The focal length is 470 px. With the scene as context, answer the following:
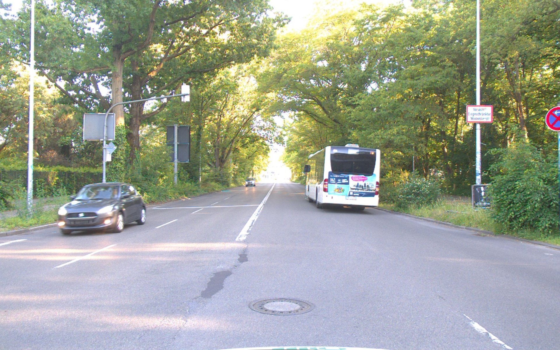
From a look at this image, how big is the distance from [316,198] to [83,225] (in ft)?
42.9

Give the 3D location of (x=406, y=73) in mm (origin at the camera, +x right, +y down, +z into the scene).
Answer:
(7453, -5740, 28706)

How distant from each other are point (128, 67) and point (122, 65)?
6116 mm

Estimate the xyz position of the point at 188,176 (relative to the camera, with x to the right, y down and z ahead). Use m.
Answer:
(-8.68, 0.37, 42.77)

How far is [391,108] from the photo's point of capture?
28.2m

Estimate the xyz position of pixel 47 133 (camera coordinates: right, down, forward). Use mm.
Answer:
(-22353, -3469, 44313)

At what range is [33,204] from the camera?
16.8 metres

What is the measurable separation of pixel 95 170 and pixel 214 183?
63.9ft

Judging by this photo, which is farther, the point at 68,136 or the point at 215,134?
the point at 215,134

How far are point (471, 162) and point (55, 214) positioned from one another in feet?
99.1

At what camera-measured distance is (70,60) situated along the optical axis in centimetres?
1989

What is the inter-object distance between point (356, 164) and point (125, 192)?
9.69m

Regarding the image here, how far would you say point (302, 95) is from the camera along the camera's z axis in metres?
40.1

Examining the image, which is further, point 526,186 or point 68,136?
point 68,136

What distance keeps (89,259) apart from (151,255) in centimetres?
119

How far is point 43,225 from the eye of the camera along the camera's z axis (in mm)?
16536

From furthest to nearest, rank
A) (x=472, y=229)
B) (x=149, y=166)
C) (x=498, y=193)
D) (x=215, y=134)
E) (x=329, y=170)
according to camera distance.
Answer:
1. (x=215, y=134)
2. (x=149, y=166)
3. (x=329, y=170)
4. (x=472, y=229)
5. (x=498, y=193)

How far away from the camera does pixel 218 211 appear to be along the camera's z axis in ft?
72.5

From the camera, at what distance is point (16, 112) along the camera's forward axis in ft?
127

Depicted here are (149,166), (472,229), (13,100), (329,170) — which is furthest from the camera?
(13,100)

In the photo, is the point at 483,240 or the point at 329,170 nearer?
the point at 483,240

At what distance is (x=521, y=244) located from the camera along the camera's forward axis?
1168 centimetres

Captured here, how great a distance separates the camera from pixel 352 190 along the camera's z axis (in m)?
20.5
